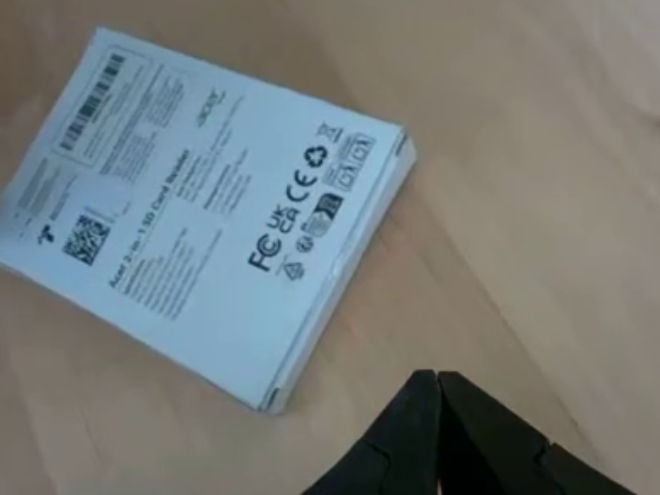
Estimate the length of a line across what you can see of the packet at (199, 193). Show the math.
Actual size ≈ 8.1 cm
Edges: (126, 332), (259, 82)
Size in the image = √((259 − 126)² + (332 − 82)²) = 283 px
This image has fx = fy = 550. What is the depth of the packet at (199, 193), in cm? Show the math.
Distance from the camera = focal length × actual size / size in the image = 550 × 8.1 / 283 = 15.7 cm
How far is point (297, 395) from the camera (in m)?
0.152
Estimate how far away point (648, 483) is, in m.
0.127
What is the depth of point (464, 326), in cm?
14.5
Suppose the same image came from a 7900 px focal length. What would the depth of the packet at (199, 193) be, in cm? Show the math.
Distance from the camera = focal length × actual size / size in the image = 7900 × 8.1 / 283 = 226.1 cm
